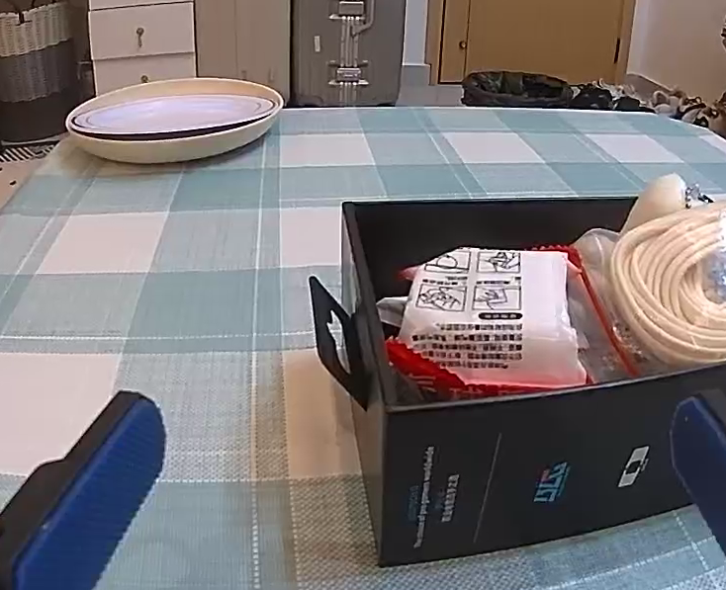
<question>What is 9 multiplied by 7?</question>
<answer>It is 63</answer>
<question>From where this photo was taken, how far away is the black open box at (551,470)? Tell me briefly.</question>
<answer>166mm, roughly.</answer>
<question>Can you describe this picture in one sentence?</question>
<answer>A gripper with blue-padded fingers faces an open black box holding a white and red packet and a coil of cream-coloured cord, on a table with a checked cloth and a round dish further back.</answer>
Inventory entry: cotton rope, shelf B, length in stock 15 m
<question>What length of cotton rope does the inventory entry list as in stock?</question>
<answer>15 m</answer>
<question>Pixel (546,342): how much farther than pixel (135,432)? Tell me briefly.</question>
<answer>About 62mm further away.</answer>
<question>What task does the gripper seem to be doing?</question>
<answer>Handling a box of items</answer>
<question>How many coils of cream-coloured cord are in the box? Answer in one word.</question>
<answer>One</answer>
